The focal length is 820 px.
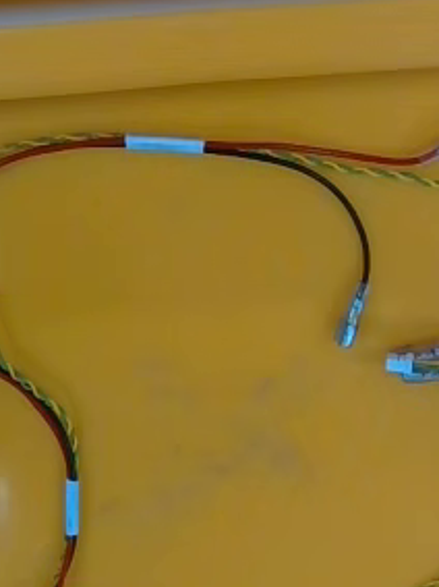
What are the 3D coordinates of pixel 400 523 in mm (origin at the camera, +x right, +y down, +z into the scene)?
(66, 83, 302)

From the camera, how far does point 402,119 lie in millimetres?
237

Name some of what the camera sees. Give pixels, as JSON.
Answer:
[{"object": "red-and-yellow cables", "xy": [164, 148]}]

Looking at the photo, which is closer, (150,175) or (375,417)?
(150,175)

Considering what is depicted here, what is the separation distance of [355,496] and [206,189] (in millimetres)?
126

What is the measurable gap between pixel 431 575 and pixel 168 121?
197 mm

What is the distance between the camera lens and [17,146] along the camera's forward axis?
23.9 cm

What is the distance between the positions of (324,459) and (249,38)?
0.169m

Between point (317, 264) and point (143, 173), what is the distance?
0.201ft

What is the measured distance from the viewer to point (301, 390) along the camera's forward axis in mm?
277

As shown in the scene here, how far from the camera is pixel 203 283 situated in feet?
0.851

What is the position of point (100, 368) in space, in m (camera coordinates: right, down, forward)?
(-0.039, 0.024, 0.273)

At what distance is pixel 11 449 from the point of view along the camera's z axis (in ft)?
0.939

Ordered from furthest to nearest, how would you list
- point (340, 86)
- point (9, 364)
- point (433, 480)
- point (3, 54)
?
1. point (433, 480)
2. point (9, 364)
3. point (340, 86)
4. point (3, 54)

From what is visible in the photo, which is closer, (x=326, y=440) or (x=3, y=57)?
(x=3, y=57)

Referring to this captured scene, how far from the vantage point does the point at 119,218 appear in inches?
9.83

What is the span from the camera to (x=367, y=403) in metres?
0.279

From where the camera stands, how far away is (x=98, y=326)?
26.6 cm
